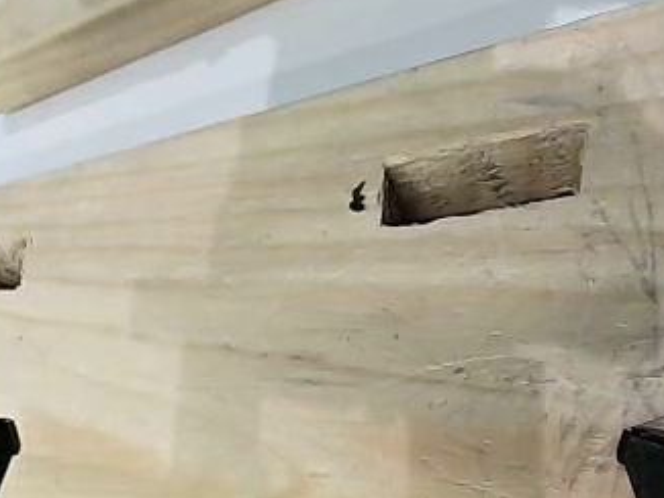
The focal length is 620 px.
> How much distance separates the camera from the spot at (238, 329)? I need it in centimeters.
12.7 centimeters, roughly.
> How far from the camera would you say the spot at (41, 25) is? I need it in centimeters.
I'd estimate 20.2 centimeters.
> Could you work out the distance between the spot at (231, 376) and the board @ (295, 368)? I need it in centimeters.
Just about 1.5 centimeters.
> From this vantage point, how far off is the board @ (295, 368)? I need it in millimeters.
That's 118 millimeters.
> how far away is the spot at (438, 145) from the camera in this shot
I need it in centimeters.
The spot at (438, 145) sits about 12.0 centimeters away.
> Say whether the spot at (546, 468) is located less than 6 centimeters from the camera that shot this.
no
